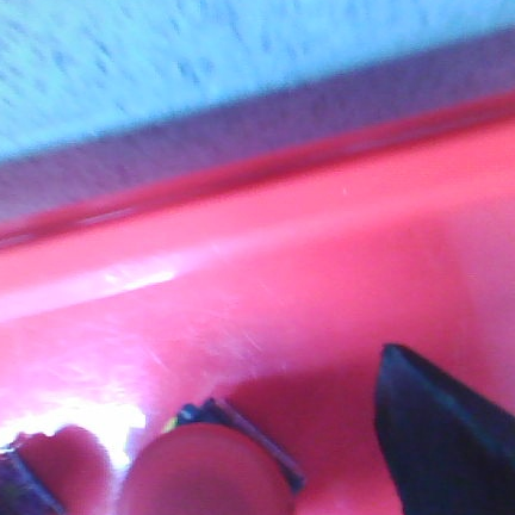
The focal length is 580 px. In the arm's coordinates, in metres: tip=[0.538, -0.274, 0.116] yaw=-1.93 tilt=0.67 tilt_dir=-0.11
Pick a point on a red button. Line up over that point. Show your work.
Red button: pixel (205, 484)
Spot straight below the gripper: (235, 400)
Gap right in the picture ≈ 0.003 m
Gap up in the picture ≈ -0.016 m
Picture right, in the arm's axes = (cos(yaw), sin(yaw)) = (cos(-1.93), sin(-1.93)) = (-0.352, -0.936)
Picture up, in the arm's axes = (-sin(yaw), cos(yaw)) = (0.936, -0.352)
Move = gap right · picture right + gap up · picture up = 0.003 · (-0.352, -0.936) + (-0.016) · (0.936, -0.352) = (-0.016, 0.003) m
New position = tip + move = (0.538, -0.274) + (-0.016, 0.003) = (0.522, -0.271) m
Distance to move = √((-0.016)² + 0.003²) = 0.016 m
Already lined up (within 0.02 m)? 0.016 < 0.02, so yes
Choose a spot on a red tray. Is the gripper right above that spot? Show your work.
Red tray: pixel (277, 275)
Spot straight below the gripper: (235, 400)
Gap right in the picture ≈ 0.017 m
Gap up in the picture ≈ 0.041 m
Picture right, in the arm's axes = (cos(yaw), sin(yaw)) = (cos(-1.93), sin(-1.93)) = (-0.352, -0.936)
Picture up, in the arm's axes = (-sin(yaw), cos(yaw)) = (0.936, -0.352)
Move = gap right · picture right + gap up · picture up = 0.017 · (-0.352, -0.936) + 0.041 · (0.936, -0.352) = (0.032, -0.030) m
New position = tip + move = (0.538, -0.274) + (0.032, -0.030) = (0.570, -0.304) m
Distance to move = √(0.032² + (-0.030)²) = 0.044 m
Lined up (within 0.02 m)? 0.044 ≥ 0.02, so no
